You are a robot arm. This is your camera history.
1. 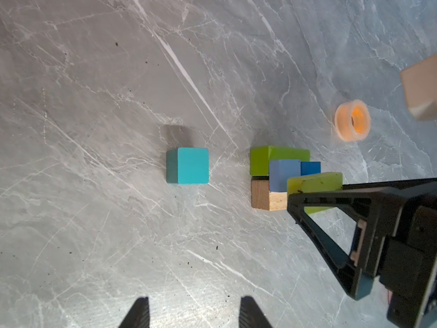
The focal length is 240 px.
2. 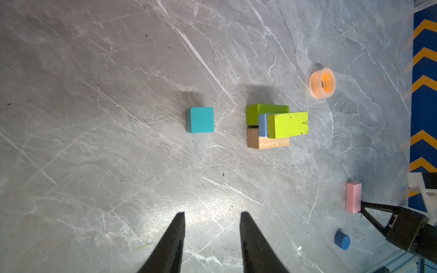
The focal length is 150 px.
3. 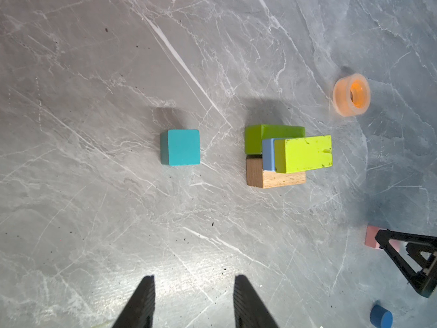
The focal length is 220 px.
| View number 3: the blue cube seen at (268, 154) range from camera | 22 centimetres. |
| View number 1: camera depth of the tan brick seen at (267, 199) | 25 centimetres. |
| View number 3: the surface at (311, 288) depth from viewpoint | 31 centimetres. |
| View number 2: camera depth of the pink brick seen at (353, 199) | 34 centimetres. |
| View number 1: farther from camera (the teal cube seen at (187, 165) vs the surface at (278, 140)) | The surface at (278, 140). |
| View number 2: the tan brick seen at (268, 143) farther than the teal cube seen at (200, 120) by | 4 centimetres. |
